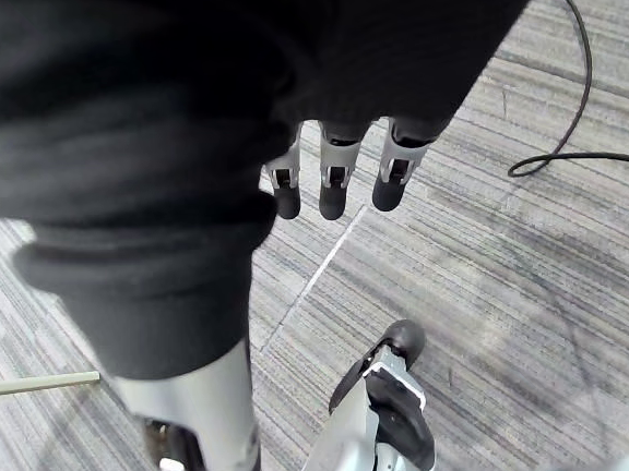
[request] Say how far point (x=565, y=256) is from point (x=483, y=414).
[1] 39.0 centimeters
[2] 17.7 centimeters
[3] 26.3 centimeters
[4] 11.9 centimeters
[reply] [3]
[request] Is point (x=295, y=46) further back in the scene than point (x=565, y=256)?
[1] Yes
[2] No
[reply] [2]
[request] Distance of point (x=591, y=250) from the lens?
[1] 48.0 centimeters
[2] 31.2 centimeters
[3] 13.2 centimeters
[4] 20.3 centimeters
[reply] [1]
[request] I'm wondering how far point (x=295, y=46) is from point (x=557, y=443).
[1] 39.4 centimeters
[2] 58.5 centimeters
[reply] [2]
